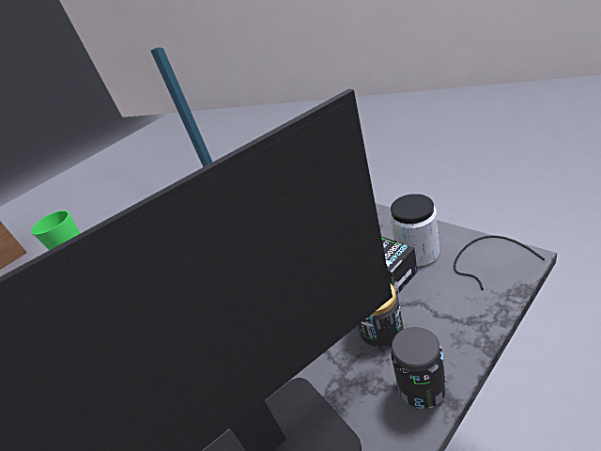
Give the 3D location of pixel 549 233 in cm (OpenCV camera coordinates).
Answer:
(120.0, 3.8, 203.0)

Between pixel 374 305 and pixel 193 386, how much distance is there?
0.274 metres

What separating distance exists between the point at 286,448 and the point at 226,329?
0.268 metres

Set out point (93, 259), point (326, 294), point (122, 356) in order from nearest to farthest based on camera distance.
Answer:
point (93, 259) → point (122, 356) → point (326, 294)

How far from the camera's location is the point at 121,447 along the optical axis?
44.7 cm

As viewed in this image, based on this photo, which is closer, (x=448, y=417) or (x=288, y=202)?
(x=288, y=202)

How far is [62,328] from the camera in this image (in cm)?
36.2

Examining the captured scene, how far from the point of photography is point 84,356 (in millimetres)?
384

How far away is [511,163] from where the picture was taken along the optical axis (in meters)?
2.546

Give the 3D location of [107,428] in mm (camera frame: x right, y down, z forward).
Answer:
(-195, 206, 427)

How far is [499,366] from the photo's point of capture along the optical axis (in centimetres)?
157.6

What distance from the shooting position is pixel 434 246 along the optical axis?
2.710 ft

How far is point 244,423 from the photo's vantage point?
0.562 meters

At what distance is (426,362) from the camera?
561 mm

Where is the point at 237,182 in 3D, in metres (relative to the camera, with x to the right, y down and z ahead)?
(-0.061, -0.041, 0.406)

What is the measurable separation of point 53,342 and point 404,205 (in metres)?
0.627

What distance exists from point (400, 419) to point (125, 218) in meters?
0.491

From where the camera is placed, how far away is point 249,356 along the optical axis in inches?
19.89

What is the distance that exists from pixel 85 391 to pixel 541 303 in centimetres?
180.9

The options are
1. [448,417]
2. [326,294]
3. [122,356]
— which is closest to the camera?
[122,356]

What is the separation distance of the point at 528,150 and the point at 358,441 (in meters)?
2.523

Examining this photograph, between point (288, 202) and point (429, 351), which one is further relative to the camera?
point (429, 351)

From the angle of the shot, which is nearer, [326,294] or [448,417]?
[326,294]
